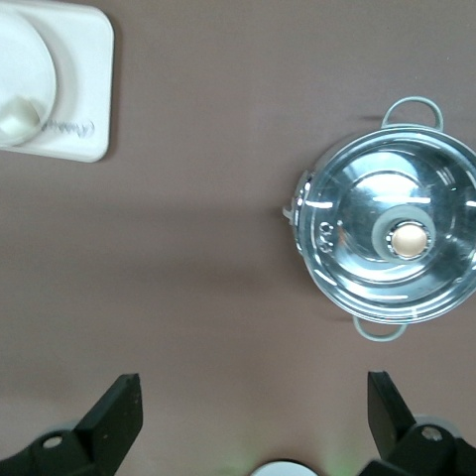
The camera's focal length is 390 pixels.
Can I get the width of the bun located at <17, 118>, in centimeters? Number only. 6
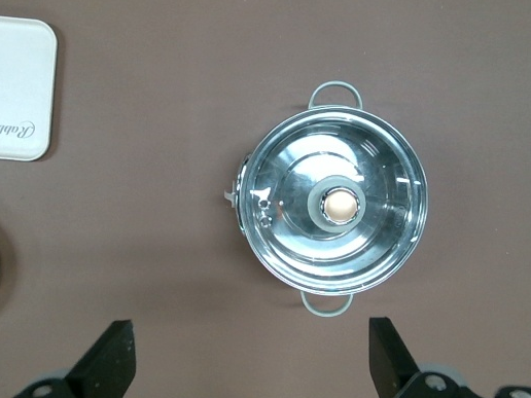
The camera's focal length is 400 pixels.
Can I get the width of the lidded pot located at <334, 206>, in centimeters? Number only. 24
